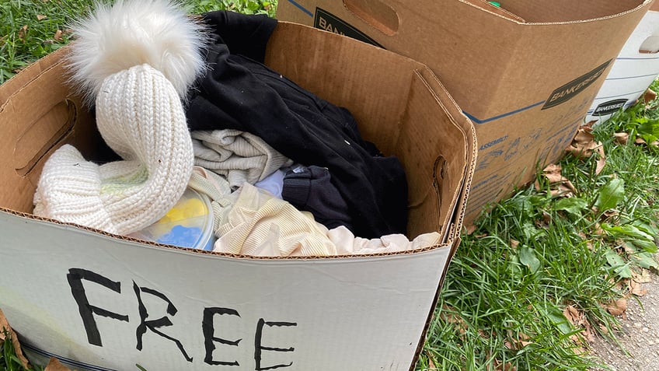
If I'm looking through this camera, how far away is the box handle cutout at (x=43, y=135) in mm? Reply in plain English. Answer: Close to 626mm.
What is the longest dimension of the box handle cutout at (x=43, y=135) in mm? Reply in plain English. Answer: I'd put the box handle cutout at (x=43, y=135) at 90mm.
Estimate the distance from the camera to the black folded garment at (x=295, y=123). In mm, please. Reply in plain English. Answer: 658mm, roughly.
